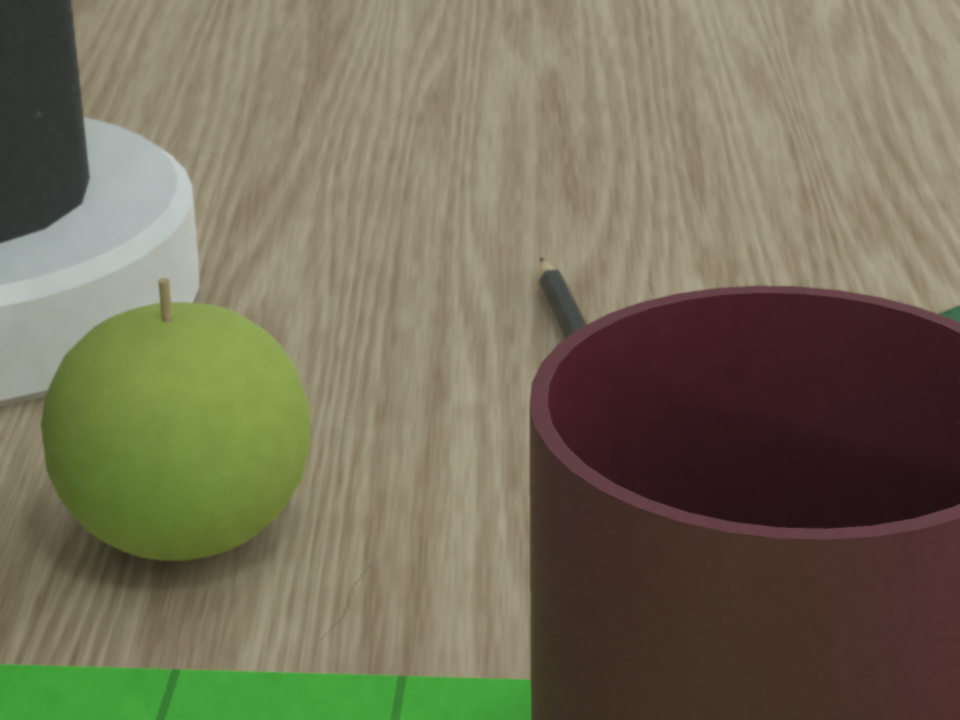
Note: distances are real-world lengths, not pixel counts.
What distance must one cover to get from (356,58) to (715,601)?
0.515 m

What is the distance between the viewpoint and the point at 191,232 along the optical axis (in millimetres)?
632

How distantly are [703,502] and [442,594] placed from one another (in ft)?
0.345

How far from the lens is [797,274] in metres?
0.656

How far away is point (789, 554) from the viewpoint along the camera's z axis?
0.331 meters

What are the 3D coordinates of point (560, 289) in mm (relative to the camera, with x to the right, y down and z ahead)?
(23, -20, 633)

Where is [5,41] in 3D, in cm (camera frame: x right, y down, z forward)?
(-12.4, -8.3, 57.9)

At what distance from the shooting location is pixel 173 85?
80.2 cm

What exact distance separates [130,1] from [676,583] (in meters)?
0.598

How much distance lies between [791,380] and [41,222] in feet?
0.876

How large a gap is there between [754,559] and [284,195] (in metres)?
0.403

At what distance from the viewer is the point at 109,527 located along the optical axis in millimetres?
502

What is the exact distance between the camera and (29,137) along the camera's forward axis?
0.594 m

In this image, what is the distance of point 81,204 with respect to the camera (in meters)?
0.622

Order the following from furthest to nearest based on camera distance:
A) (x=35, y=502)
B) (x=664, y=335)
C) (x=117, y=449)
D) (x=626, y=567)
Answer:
1. (x=35, y=502)
2. (x=117, y=449)
3. (x=664, y=335)
4. (x=626, y=567)

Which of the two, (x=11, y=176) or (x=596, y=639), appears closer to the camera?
(x=596, y=639)

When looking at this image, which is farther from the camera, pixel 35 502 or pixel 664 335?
pixel 35 502

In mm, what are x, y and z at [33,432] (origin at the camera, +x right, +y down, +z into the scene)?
(-116, 19, 579)

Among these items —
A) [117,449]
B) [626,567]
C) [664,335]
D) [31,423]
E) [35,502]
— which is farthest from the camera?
[31,423]

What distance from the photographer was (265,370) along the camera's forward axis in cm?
50.4

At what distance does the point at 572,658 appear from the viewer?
364 mm

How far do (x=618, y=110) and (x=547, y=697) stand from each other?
1.388 feet
